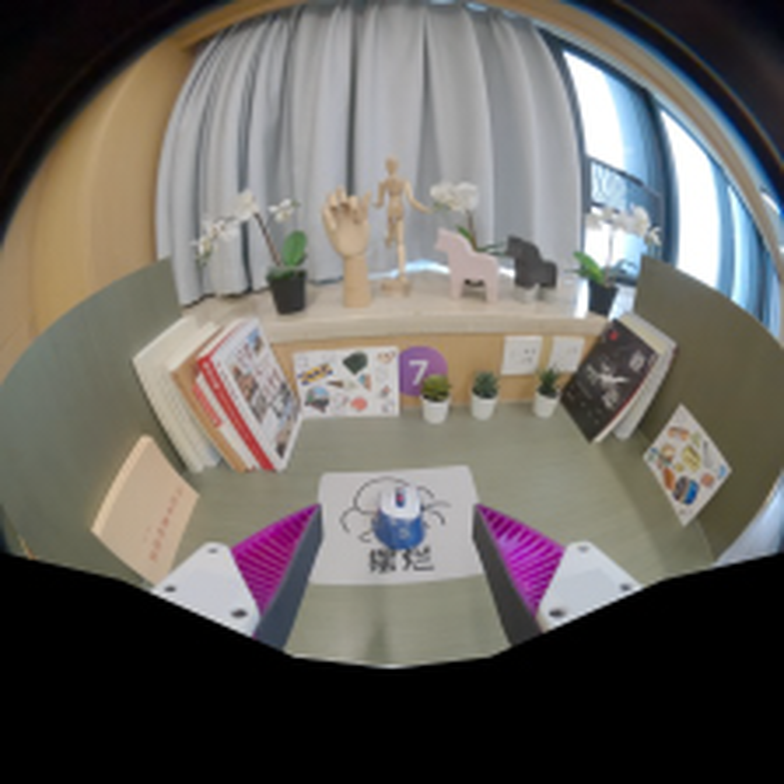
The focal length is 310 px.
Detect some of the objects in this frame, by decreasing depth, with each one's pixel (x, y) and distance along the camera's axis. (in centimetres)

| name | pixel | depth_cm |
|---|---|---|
| sticker sheet | [365, 379] | 62.1 |
| small potted plant | [435, 400] | 61.6 |
| small potted plant | [484, 383] | 60.2 |
| small potted plant | [547, 397] | 59.6 |
| pink horse figurine | [463, 264] | 59.1 |
| black horse figurine | [530, 267] | 57.5 |
| wooden mannequin figure | [393, 190] | 56.9 |
| white potted orchid | [460, 201] | 56.3 |
| white potted orchid | [288, 281] | 56.1 |
| white potted orchid | [600, 278] | 55.1 |
| book | [617, 365] | 51.7 |
| wooden hand model | [344, 218] | 51.1 |
| book | [246, 376] | 46.6 |
| book | [183, 372] | 40.5 |
| book | [148, 365] | 38.8 |
| sticker sheet | [348, 554] | 38.7 |

